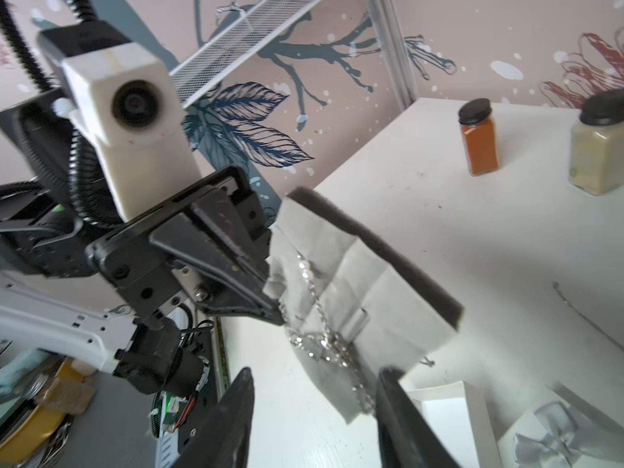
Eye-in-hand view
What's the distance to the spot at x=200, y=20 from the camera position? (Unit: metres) 0.527 metres
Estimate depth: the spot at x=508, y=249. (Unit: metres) 0.342 metres
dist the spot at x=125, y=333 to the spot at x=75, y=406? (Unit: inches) 16.1 inches
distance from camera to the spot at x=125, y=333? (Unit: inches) 14.8 inches
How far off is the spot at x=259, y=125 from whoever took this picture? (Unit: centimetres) 65.0 centimetres
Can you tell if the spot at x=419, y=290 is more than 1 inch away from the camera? yes
